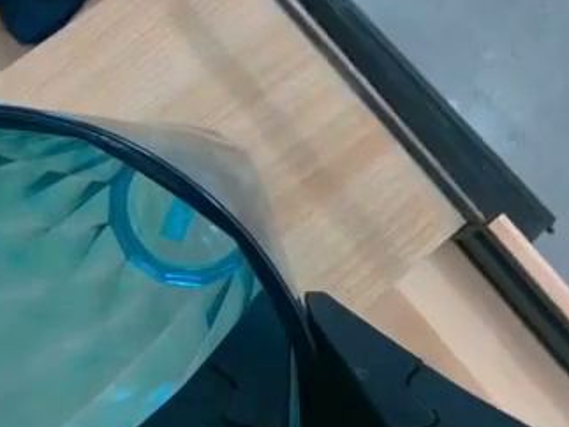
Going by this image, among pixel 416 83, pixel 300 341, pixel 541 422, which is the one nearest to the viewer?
pixel 300 341

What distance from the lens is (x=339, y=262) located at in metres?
0.265

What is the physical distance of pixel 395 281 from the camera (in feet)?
0.871

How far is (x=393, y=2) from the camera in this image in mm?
1436

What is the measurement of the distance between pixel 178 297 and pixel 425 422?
4.08 inches

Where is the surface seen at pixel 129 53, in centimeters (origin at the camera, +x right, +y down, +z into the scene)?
(-7.6, -7.8, 27.7)

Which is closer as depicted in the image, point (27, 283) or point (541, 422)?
point (27, 283)

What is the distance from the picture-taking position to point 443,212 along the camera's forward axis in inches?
10.72

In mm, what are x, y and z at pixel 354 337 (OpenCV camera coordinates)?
(10, 18, 85)

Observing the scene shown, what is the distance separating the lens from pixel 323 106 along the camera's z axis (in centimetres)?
27.8

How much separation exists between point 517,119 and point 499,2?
306 millimetres

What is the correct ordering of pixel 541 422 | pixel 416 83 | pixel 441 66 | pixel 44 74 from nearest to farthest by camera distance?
pixel 44 74 < pixel 541 422 < pixel 416 83 < pixel 441 66

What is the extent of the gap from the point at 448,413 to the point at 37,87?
262 mm

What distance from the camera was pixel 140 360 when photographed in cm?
14.6

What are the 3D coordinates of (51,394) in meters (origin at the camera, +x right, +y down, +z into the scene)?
(-0.057, 0.045, 0.138)

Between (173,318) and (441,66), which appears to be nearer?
(173,318)

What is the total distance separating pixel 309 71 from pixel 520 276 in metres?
0.225

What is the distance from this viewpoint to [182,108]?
0.898ft

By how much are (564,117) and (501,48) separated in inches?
8.88

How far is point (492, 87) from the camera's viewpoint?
1412 mm

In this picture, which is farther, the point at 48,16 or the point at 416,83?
the point at 416,83

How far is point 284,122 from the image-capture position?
0.275 m

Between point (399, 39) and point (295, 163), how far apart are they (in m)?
1.244
